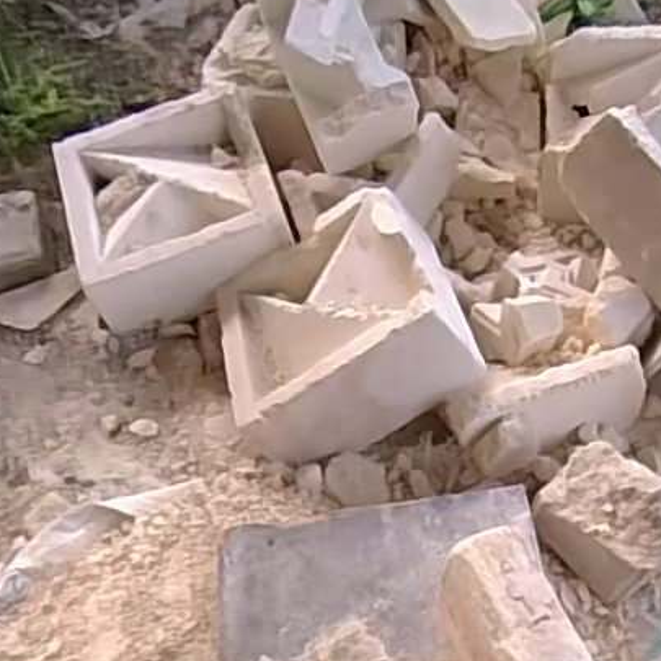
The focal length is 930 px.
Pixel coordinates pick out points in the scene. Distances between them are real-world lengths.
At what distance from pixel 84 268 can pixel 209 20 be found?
572mm

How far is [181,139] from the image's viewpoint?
3.252 ft

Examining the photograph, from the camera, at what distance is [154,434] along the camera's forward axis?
0.873 metres

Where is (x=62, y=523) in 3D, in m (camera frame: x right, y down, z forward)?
(-0.225, 0.163, 0.795)

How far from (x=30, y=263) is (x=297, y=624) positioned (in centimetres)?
50.9

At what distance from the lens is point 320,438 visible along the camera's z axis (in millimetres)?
809

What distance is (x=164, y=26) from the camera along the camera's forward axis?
1.344 meters

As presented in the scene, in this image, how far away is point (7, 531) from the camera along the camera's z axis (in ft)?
2.671

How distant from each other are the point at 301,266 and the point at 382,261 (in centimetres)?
10.0

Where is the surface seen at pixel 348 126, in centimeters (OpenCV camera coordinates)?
(1.8, -19.3, 89.7)

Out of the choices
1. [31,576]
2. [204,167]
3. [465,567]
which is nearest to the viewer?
[465,567]

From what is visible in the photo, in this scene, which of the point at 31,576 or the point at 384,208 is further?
the point at 384,208

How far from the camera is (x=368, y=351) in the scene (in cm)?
76.0

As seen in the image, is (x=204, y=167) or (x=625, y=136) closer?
(x=625, y=136)

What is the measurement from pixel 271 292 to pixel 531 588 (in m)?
0.442

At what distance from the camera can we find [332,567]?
703 mm

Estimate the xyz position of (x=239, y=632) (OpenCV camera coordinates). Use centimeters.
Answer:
(-6.7, 22.2, 67.7)

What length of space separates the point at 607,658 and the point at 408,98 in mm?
533

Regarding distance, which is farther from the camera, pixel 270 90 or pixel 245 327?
pixel 270 90

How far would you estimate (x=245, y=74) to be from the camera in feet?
3.390

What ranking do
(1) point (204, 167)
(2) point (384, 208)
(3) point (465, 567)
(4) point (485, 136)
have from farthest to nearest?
(4) point (485, 136) > (1) point (204, 167) > (2) point (384, 208) > (3) point (465, 567)

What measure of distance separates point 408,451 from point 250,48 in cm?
49.7

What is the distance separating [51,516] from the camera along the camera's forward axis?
2.631ft
